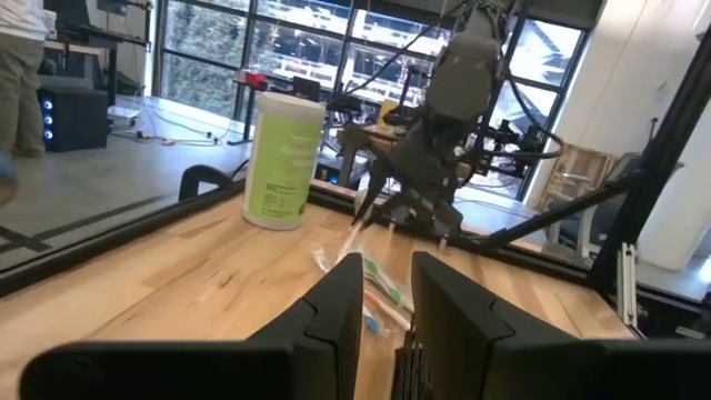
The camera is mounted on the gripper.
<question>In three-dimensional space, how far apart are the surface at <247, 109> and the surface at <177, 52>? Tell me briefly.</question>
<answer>Around 133 centimeters.</answer>
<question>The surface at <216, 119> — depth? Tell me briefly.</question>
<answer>Maybe 487 centimeters.</answer>
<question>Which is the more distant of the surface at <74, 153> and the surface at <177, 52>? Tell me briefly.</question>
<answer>the surface at <177, 52></answer>
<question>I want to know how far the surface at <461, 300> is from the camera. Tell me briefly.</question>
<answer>About 7 centimeters.</answer>
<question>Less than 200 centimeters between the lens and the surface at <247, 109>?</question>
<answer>no</answer>
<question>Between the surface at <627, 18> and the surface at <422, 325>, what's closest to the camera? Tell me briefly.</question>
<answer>The surface at <422, 325> is closer to the camera.</answer>
